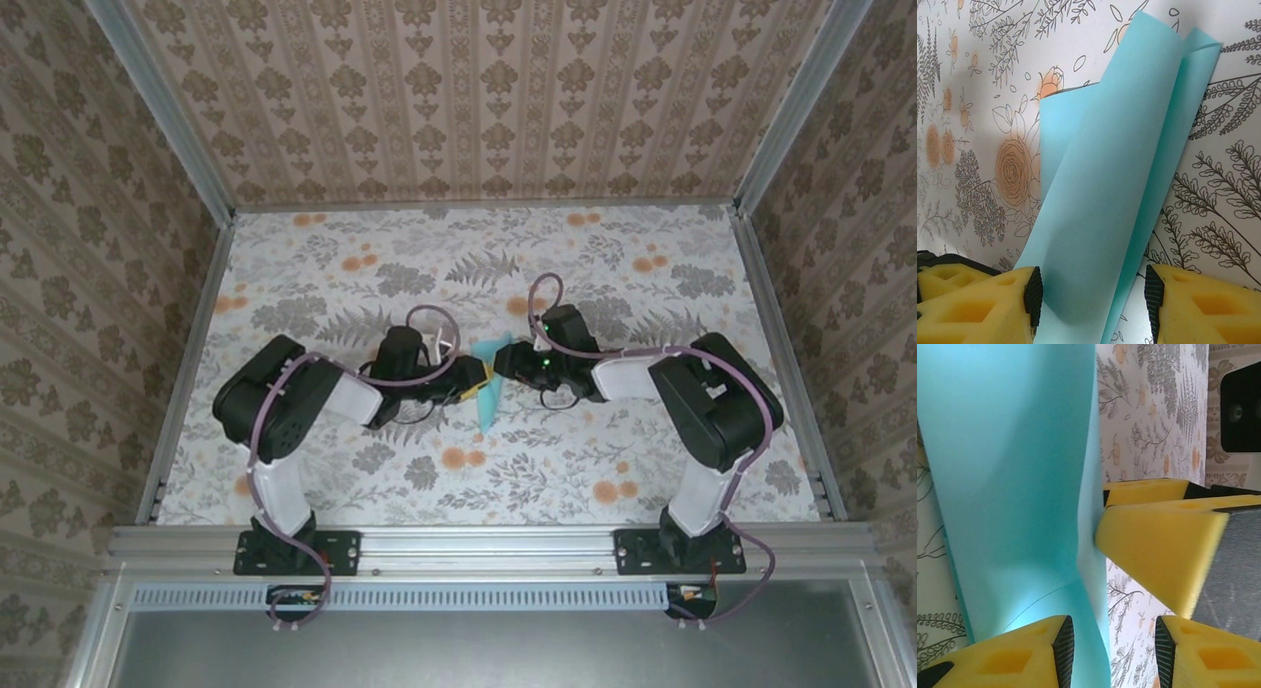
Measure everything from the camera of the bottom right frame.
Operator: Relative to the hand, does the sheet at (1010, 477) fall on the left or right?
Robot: left
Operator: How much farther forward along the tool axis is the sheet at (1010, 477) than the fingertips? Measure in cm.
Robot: 2.6
